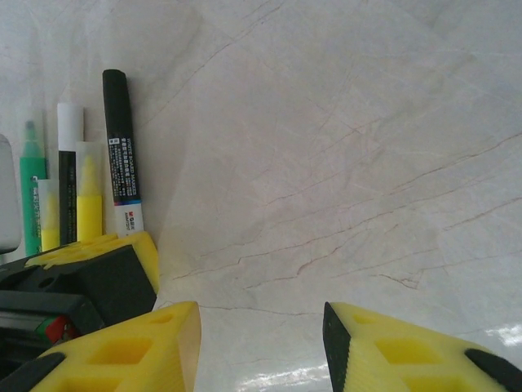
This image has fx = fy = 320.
**Question:** What's the overall length of the white cap located at x=69, y=112? [cm] Digits only.
**Answer:** 3.1

